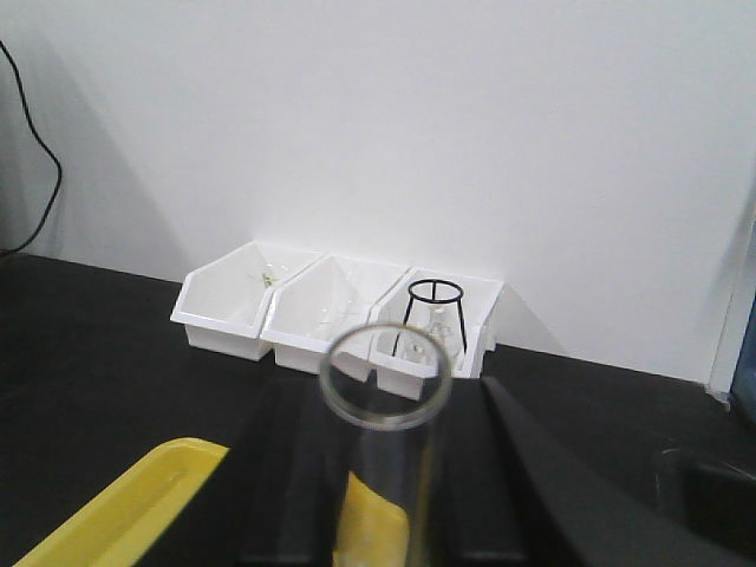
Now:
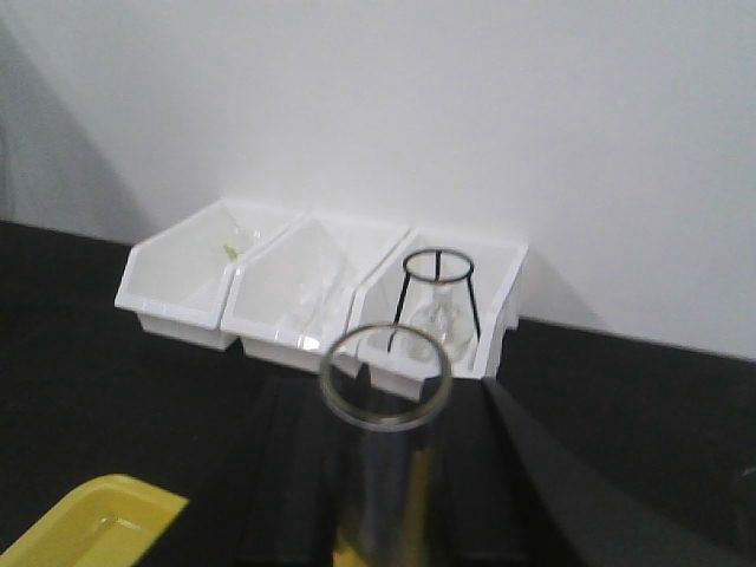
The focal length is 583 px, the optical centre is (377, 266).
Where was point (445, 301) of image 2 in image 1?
[440, 321]
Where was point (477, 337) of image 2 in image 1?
[464, 350]
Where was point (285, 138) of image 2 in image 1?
[311, 193]
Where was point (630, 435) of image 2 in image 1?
[582, 423]
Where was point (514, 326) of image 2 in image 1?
[492, 349]
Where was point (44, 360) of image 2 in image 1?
[108, 364]
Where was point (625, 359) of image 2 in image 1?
[580, 373]
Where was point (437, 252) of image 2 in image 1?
[433, 282]
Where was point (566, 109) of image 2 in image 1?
[532, 177]
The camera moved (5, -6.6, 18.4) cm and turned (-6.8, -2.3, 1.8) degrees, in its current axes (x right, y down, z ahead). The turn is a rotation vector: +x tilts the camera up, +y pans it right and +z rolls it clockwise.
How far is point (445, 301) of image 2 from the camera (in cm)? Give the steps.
Match in image 1: (440, 321)
Lens distortion: small
Without the rotation = (440, 321) rotated by (6.8, 2.3, -1.8) degrees = (464, 249)
Disparity in y = 249 - 301 = -52 px
Pixels from centre = 249 - 266 = -17 px
Depth = (focal length * move down - pixels from centre * move ahead) / disparity = (583 * (-6.6) - (-17) * 18.4) / (-52) = (-3847.8 - (-312.8)) / (-52) = -3535 / (-52) = 68.0 cm
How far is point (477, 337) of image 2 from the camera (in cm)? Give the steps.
Match in image 1: (464, 350)
Lens distortion: small
Without the rotation = (464, 350) rotated by (6.8, 2.3, -1.8) degrees = (489, 277)
Disparity in y = 277 - 337 = -60 px
Pixels from centre = 277 - 266 = 11 px
Depth = (focal length * move down - pixels from centre * move ahead) / disparity = (583 * (-6.6) - 11 * 18.4) / (-60) = (-3847.8 - 202.4) / (-60) = -4050.2 / (-60) = 67.5 cm
